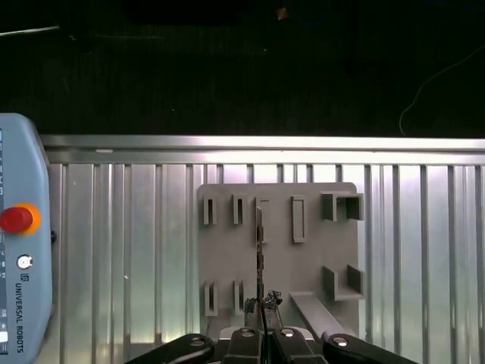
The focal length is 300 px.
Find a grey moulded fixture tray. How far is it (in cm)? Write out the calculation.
Position in the image: (311, 219)
Endpoints: (199, 261), (357, 258)
Apparent span = sqrt((357 - 199)**2 + (261 - 258)**2) = 158 px
Actual span ~ 20.6 cm
Distance from the camera = focal length * actual span / apparent span = 300 * 20.6 / 158 = 39.1 cm
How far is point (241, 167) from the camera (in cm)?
39.5
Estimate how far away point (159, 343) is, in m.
0.377
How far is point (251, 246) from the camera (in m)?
0.387
